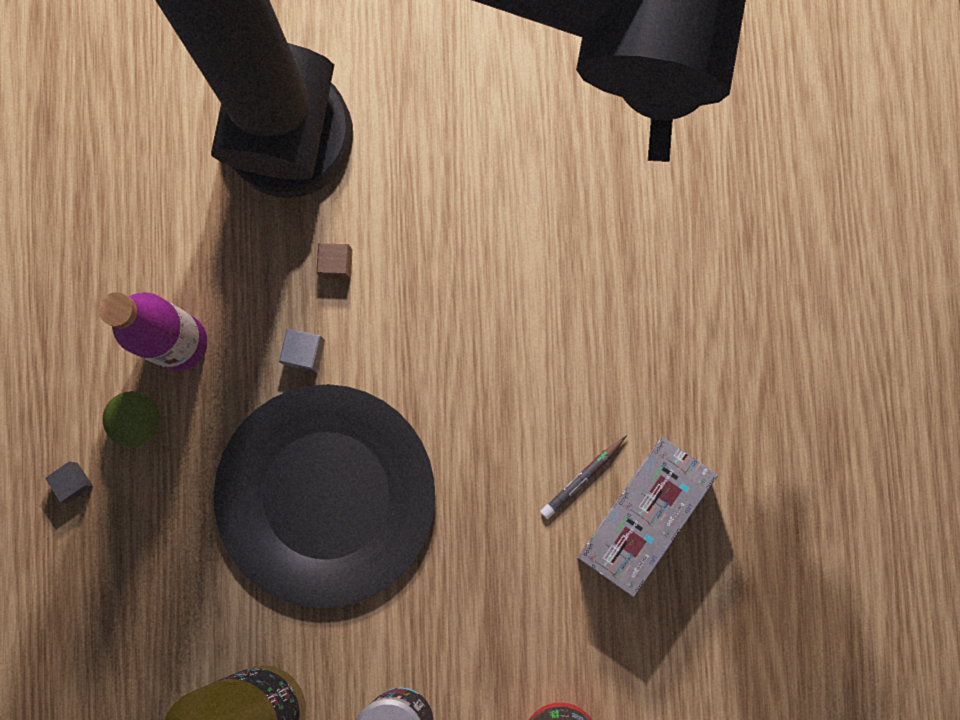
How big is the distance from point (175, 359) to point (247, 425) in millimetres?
103

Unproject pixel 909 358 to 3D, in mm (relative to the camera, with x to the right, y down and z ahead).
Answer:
(432, -2, 1557)

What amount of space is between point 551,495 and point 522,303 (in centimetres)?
19.8

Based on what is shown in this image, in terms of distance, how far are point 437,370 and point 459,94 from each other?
0.289 metres

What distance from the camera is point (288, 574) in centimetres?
155.3

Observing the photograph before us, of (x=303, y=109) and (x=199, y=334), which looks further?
(x=199, y=334)

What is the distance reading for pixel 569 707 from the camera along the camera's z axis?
1.498 m

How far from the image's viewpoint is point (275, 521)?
5.139 ft

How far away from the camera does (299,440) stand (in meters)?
1.575

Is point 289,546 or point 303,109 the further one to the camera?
point 289,546

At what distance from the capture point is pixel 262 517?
1566 millimetres

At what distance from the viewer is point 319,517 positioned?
1.565 meters

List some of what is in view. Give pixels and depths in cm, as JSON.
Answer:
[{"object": "cube", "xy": [301, 350], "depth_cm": 155.4}, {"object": "block", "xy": [334, 261], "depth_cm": 156.6}]

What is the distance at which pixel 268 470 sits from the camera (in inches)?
61.92

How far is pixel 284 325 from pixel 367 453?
15.8 centimetres

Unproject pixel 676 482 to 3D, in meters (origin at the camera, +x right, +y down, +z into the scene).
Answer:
(0.187, 0.117, 1.476)

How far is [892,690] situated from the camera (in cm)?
152.1
